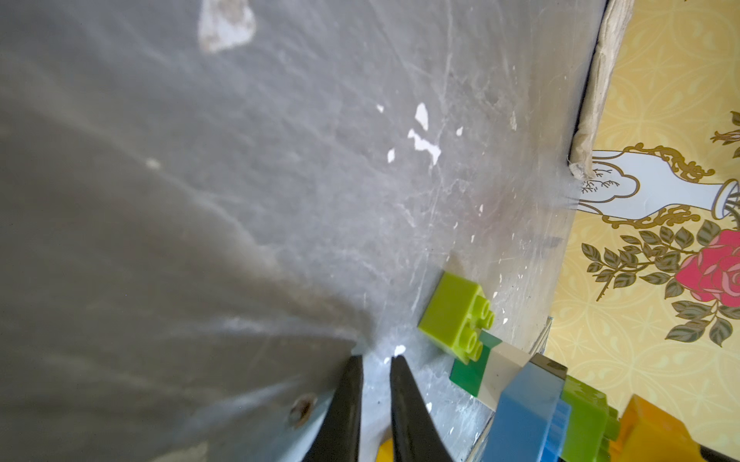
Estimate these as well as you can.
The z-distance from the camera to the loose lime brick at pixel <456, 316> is 12cm.
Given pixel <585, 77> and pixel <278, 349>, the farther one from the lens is pixel <585, 77>.
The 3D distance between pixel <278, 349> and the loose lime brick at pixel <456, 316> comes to 8cm.
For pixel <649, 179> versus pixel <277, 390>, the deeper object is pixel <649, 179>.
